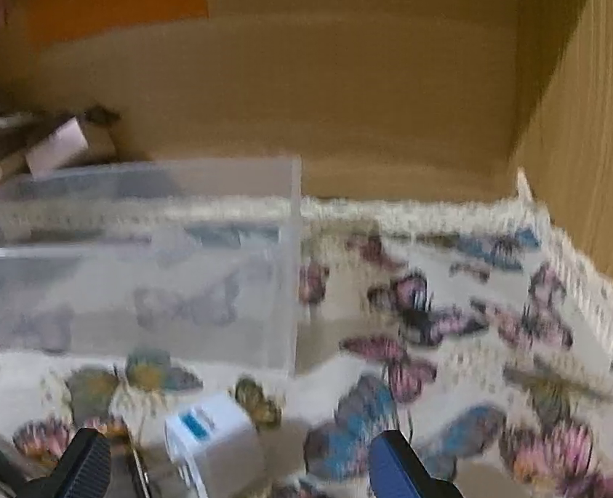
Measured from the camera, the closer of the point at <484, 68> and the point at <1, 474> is the point at <1, 474>.
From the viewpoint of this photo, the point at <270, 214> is 16.6 inches away.
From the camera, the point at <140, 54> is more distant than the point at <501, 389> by 8.9 inches.
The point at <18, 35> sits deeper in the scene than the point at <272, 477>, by 8.9 inches.
